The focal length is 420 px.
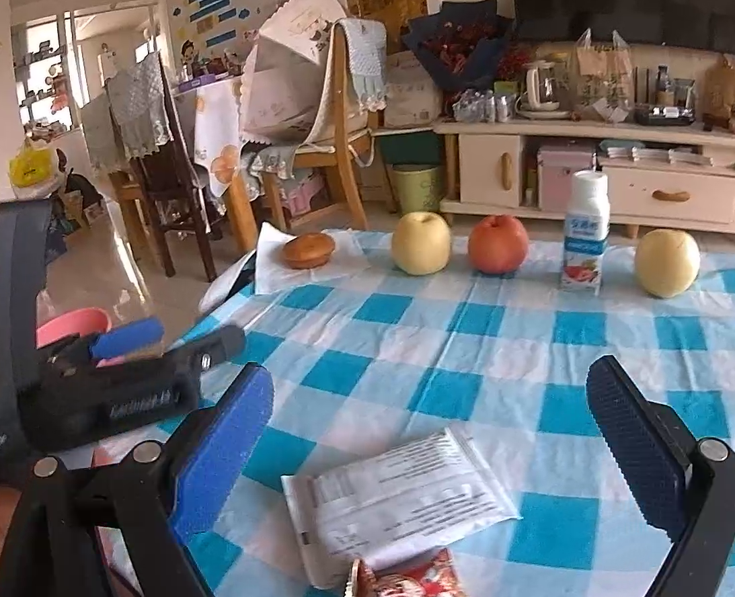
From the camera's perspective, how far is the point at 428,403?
34.0cm

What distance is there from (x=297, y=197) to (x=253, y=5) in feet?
3.903

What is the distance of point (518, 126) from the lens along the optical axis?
128.5cm

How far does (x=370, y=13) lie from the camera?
1560 millimetres

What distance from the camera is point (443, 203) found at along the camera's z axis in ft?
5.292

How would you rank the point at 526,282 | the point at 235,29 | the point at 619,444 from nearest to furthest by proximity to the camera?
1. the point at 619,444
2. the point at 526,282
3. the point at 235,29

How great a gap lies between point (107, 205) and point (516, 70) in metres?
3.390

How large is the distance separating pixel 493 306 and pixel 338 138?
3.930ft

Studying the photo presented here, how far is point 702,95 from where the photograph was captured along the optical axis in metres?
1.052

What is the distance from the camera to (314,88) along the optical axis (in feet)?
4.558

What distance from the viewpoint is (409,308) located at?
1.526 feet

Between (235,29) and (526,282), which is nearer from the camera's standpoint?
(526,282)

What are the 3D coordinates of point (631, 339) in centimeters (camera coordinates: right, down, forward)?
(25.3, 4.6, 34.0)

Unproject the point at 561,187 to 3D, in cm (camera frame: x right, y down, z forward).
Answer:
(68.1, -38.4, 130.1)

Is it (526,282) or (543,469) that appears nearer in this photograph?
(543,469)

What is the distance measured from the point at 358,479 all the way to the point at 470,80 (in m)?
1.504

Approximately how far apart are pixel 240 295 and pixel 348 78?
1100mm

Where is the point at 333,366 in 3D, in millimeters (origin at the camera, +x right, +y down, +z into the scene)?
(-34, 67, 403)

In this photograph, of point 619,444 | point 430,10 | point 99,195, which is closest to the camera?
point 619,444

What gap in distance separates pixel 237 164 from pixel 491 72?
1.044 m

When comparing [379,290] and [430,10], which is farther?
[430,10]

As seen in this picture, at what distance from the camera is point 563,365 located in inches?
13.32

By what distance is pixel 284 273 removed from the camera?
58.5 centimetres
